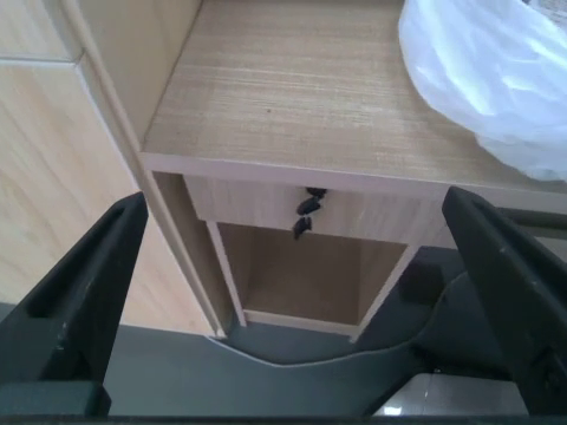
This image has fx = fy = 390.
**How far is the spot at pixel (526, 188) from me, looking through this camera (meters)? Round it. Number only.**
0.34

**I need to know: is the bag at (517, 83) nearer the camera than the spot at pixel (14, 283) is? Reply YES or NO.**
YES

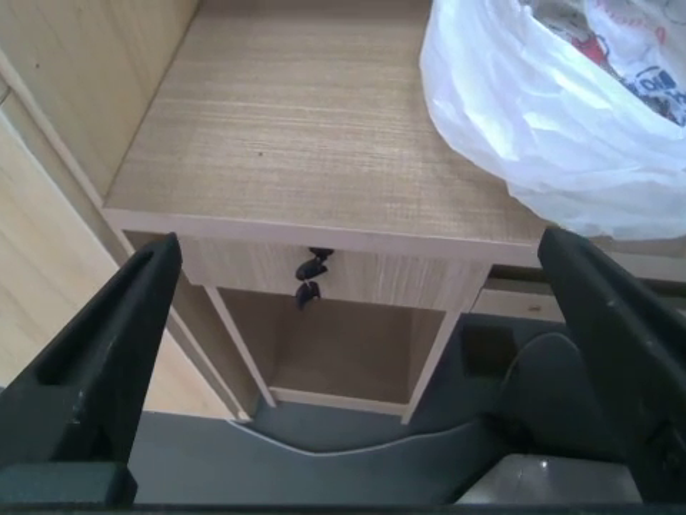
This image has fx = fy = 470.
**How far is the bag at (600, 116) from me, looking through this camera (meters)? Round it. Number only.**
0.28

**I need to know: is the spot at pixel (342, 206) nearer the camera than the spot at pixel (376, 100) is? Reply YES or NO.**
YES

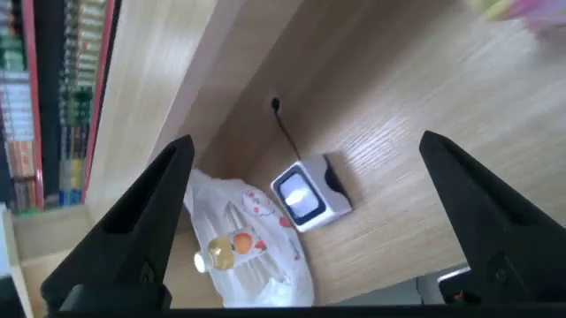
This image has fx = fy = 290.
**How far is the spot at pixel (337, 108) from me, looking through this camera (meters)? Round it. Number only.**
0.52

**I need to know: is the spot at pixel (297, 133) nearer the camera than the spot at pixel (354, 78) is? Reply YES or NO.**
NO

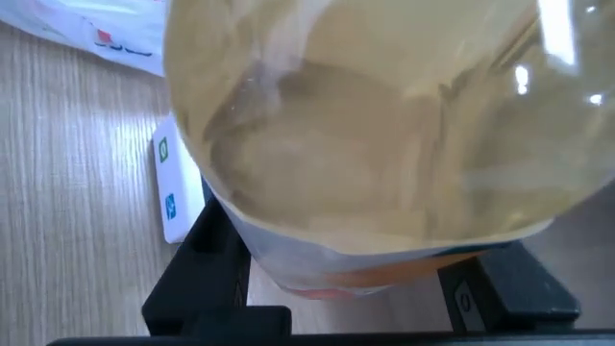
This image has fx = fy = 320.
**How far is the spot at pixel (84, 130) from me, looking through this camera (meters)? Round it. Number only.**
0.24

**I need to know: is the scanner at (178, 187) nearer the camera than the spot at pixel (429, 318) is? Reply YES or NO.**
YES

